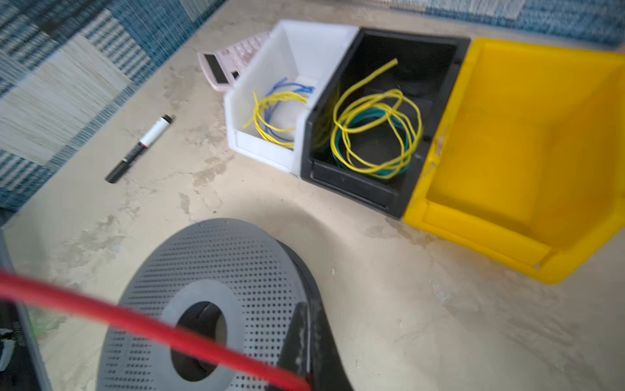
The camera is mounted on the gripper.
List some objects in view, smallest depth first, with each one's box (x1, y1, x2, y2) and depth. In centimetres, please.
- gray perforated spool: [98, 219, 306, 391]; 20.2 cm
- black plastic bin: [301, 29, 470, 218]; 25.1 cm
- yellow wire coil: [330, 59, 423, 179]; 28.1 cm
- yellow wire coil: [243, 91, 308, 149]; 31.8 cm
- white plastic bin: [225, 20, 359, 176]; 32.3 cm
- pink calculator: [198, 32, 270, 92]; 38.4 cm
- black and white marker: [105, 115, 173, 183]; 39.9 cm

